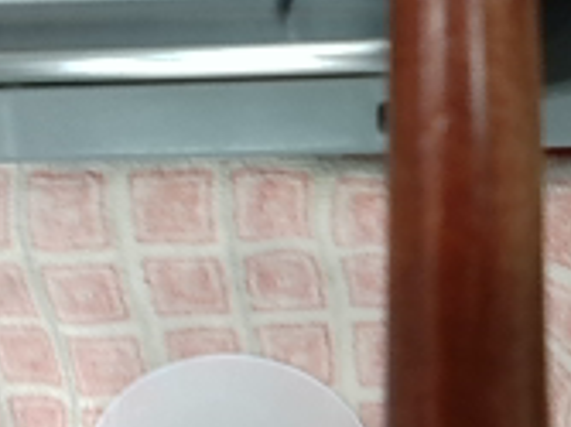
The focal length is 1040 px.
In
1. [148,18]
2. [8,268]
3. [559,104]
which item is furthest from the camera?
[8,268]

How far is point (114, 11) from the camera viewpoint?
22.5 centimetres

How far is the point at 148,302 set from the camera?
9.66 inches

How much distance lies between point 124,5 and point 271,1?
0.105ft

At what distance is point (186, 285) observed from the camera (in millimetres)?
242

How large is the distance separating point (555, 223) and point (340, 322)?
61 mm

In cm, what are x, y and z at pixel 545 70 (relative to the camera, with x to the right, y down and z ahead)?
(4.1, -2.2, 16.0)

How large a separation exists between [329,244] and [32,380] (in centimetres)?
8.9

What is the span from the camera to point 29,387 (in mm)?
271

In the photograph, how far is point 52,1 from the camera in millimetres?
230

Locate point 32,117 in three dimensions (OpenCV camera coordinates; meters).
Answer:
(-0.048, -0.018, 0.202)

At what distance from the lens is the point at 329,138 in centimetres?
19.9

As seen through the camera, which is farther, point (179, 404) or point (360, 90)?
point (179, 404)

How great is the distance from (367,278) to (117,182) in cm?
5.9

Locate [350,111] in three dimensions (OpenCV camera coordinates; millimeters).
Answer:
(12, -19, 196)

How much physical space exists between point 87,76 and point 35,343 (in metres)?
0.089

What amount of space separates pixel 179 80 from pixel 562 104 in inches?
2.82

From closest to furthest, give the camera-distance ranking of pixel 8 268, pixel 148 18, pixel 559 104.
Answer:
1. pixel 559 104
2. pixel 148 18
3. pixel 8 268

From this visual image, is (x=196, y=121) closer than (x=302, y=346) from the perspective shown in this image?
Yes

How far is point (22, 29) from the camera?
21.4 cm

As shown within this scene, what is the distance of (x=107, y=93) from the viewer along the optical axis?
0.198 meters

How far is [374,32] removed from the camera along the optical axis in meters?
0.197
